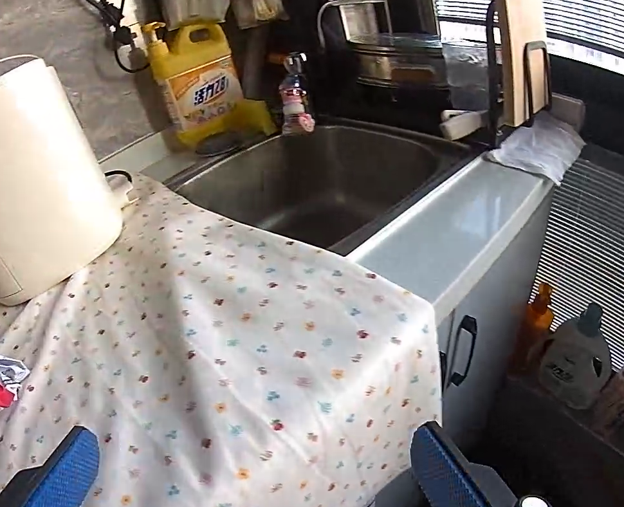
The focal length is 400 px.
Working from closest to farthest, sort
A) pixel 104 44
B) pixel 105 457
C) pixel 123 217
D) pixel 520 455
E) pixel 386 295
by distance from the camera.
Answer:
pixel 105 457
pixel 386 295
pixel 123 217
pixel 104 44
pixel 520 455

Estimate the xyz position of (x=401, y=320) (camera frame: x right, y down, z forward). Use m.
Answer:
(0.066, 0.047, 0.282)

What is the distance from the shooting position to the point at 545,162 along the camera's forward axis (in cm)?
44.8

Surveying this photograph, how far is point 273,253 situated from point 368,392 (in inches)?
6.21

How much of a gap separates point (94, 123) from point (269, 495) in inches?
25.18

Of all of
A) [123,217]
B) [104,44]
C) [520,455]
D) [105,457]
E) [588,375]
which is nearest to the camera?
[105,457]

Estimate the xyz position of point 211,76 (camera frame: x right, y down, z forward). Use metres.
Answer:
(-0.162, -0.315, 0.630)

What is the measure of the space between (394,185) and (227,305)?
0.380 m

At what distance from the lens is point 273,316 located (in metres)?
0.297

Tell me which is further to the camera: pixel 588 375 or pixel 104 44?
pixel 588 375

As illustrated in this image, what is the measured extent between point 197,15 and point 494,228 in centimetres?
56.3

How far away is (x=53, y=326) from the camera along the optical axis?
33.8 cm

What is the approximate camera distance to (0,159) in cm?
30.5

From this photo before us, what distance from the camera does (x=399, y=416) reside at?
29.9 cm

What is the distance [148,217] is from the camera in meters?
0.463

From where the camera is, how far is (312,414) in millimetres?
233

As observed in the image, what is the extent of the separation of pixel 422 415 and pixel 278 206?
473 millimetres

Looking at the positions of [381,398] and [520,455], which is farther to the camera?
[520,455]

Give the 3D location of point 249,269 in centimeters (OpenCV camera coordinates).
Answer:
(-5.5, 1.4, 34.4)

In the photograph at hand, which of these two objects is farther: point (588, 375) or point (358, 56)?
point (588, 375)

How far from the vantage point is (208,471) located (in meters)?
0.204

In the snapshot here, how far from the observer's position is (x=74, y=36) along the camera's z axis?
50.3 centimetres

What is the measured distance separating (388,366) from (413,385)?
48 mm
